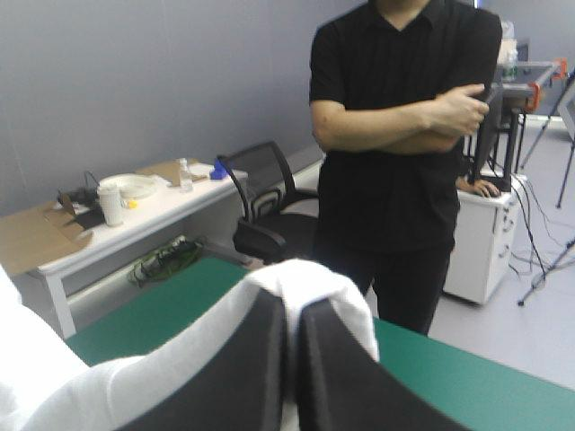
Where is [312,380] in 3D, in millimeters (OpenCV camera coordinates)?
(4, 31, 74)

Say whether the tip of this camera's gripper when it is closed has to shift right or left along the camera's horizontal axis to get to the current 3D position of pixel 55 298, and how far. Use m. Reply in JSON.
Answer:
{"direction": "left", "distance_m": 0.872}

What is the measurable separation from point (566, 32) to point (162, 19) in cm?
400.7

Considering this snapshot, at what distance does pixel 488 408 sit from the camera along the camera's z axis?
2.464 ft

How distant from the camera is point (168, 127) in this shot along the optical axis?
2.801 meters

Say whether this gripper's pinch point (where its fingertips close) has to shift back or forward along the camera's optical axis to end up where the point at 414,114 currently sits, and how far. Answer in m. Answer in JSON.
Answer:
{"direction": "forward", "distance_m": 0.848}

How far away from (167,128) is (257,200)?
2.867ft

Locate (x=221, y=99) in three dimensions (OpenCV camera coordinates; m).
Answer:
(-0.456, -0.670, 3.119)

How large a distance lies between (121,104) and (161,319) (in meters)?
1.815

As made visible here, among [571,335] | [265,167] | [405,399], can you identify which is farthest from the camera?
[265,167]

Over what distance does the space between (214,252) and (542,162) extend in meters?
3.118

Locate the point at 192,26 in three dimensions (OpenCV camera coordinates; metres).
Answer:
(-0.589, -1.058, 2.808)

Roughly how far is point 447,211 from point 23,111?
6.455ft

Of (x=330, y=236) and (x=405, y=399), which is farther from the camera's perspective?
(x=330, y=236)

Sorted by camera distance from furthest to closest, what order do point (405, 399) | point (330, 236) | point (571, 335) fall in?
point (571, 335) → point (330, 236) → point (405, 399)

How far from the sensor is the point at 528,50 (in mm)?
4707

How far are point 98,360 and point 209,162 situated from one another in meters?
2.318

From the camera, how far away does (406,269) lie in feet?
4.029

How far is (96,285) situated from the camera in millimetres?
2610

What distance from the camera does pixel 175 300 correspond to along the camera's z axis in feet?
3.536

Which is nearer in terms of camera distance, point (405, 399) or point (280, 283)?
point (405, 399)

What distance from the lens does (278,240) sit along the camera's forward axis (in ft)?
6.502

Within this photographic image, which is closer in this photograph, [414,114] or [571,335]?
[414,114]

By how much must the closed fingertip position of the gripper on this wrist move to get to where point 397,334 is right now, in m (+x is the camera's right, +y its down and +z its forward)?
(0.231, 0.260, 0.810)

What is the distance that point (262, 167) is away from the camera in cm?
248.9

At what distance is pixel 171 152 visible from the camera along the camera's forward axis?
285.3cm

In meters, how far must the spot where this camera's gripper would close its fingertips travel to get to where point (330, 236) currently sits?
1.175
